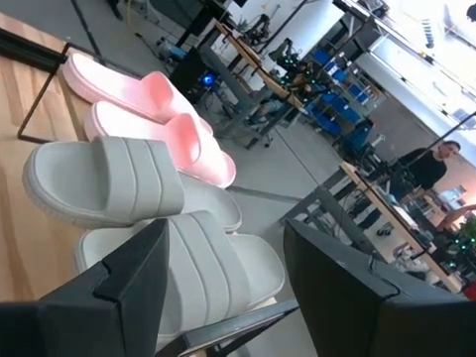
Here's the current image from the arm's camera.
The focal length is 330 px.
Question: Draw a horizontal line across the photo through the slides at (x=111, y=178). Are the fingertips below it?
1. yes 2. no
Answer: 1. yes

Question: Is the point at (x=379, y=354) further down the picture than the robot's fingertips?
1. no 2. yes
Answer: 2. yes

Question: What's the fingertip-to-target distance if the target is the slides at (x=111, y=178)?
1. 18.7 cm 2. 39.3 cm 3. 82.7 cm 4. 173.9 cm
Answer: 1. 18.7 cm

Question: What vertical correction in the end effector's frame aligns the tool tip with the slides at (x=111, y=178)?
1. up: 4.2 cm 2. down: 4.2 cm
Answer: 2. down: 4.2 cm

